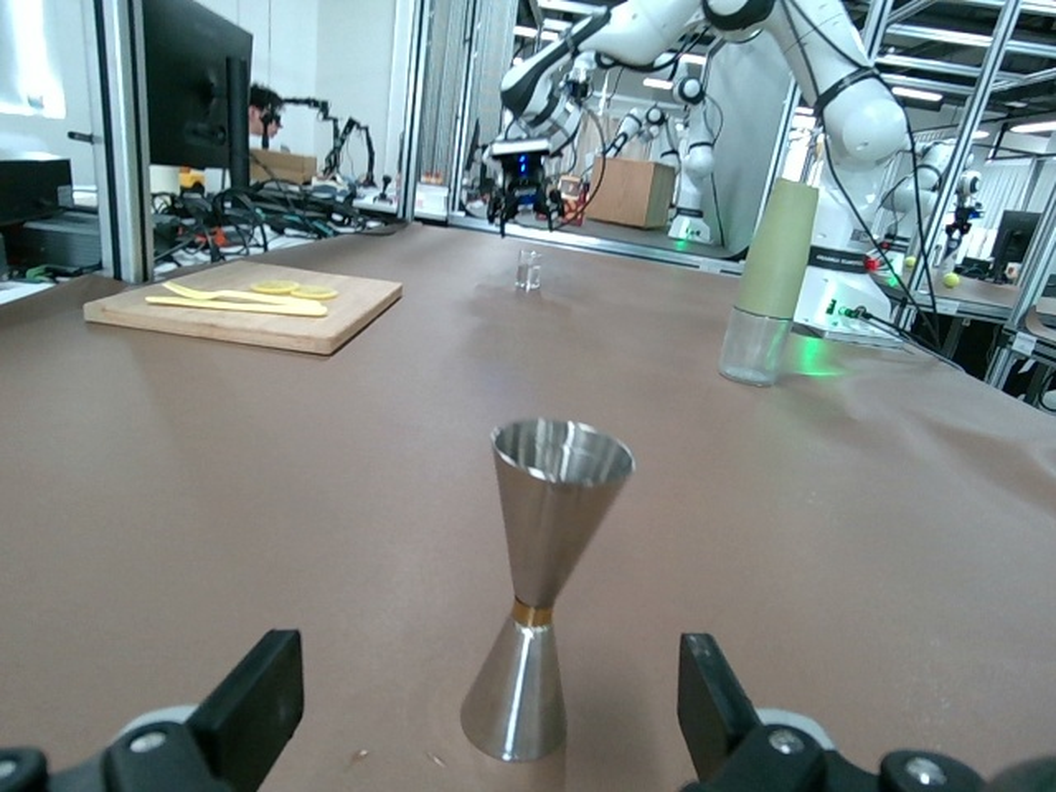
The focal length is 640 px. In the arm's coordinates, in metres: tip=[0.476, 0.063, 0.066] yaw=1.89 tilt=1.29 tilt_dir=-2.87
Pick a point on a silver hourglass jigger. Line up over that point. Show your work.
Silver hourglass jigger: at (543, 586)
Spot straight below the gripper: below the picture
Gap right in the picture ~ 0.016 m
Gap up in the picture ~ 0.048 m
Picture right, in the arm's axes = (cos(yaw), sin(yaw)) = (cos(1.89), sin(1.89)) = (-0.314, 0.949)
Picture up, in the arm's axes = (-sin(yaw), cos(yaw)) = (-0.949, -0.314)
Move = gap right * picture right + gap up * picture up = 0.016 * (-0.314, 0.949) + 0.048 * (-0.949, -0.314) = (-0.051, 0.000) m
Goal = tip + move = (0.476, 0.063) + (-0.051, 0.000) = (0.425, 0.063) m
Distance to move = sqrt((-0.051)**2 + 0.000**2) = 0.051 m
Lined up before the move (within 0.02 m)? 0.051 >= 0.02, so no
